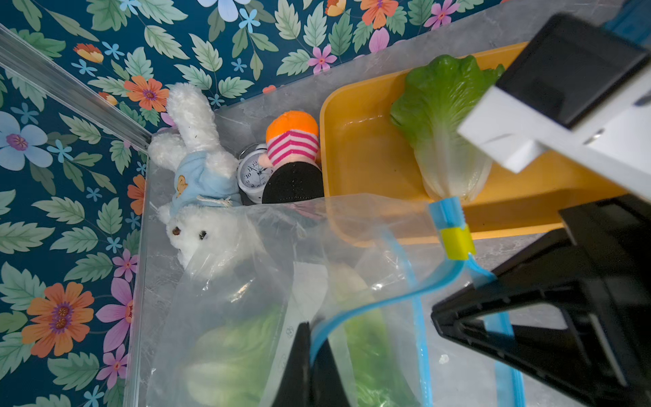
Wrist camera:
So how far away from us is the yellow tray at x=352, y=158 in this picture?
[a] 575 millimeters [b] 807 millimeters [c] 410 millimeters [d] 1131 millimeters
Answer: c
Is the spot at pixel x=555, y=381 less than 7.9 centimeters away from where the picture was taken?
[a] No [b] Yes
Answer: a
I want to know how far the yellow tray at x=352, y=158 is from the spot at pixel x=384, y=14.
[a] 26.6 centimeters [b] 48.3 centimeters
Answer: a
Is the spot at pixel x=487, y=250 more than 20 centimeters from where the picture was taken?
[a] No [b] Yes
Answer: b
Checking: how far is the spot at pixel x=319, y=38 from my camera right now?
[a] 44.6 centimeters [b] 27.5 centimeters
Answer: a
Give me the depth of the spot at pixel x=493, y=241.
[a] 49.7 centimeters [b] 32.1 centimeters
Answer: b
